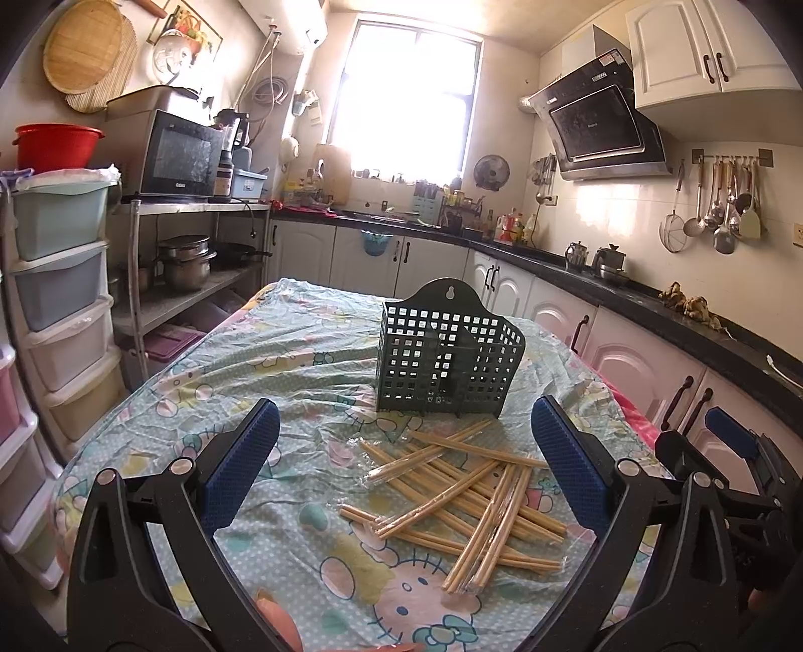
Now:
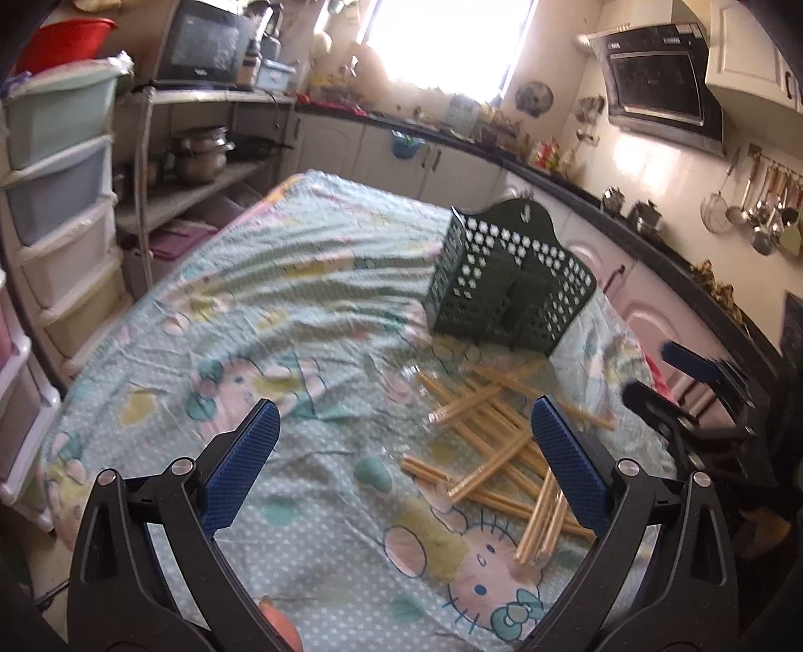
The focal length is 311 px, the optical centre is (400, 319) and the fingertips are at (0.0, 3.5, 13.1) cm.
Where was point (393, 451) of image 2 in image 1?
[333, 501]
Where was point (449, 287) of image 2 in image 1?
[385, 369]
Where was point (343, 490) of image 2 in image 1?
[288, 529]
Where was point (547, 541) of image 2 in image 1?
[479, 573]
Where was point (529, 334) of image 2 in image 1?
[471, 399]
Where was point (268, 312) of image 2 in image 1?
[239, 400]
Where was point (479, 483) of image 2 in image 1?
[409, 523]
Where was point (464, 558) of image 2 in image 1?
[388, 584]
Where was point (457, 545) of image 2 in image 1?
[381, 573]
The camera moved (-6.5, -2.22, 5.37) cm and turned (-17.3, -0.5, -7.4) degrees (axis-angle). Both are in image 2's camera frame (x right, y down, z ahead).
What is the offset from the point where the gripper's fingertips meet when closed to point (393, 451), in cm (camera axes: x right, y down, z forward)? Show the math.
Same point in image 1: (333, 501)
Lens distortion: too large to triangulate
Estimated depth: about 20.9 cm
Right of the camera: about -0.5 cm
Down from the camera: about 9.4 cm
From the fingertips = (right, down, depth) - fingertips = (-0.5, 9.4, 20.9) - (0.0, 3.5, 13.1) = (-0.5, 5.9, 7.8) cm
Is that point where the fingertips would close? no
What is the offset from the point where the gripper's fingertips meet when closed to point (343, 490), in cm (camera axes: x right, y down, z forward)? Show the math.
Same point in image 1: (288, 529)
Lens distortion: too large to triangulate
Estimated depth: about 17.5 cm
Right of the camera: about -3.7 cm
Down from the camera: about 11.0 cm
From the fingertips = (right, down, depth) - fingertips = (-3.7, 11.0, 17.5) - (0.0, 3.5, 13.1) = (-3.7, 7.5, 4.4) cm
Is that point where the fingertips would close? no
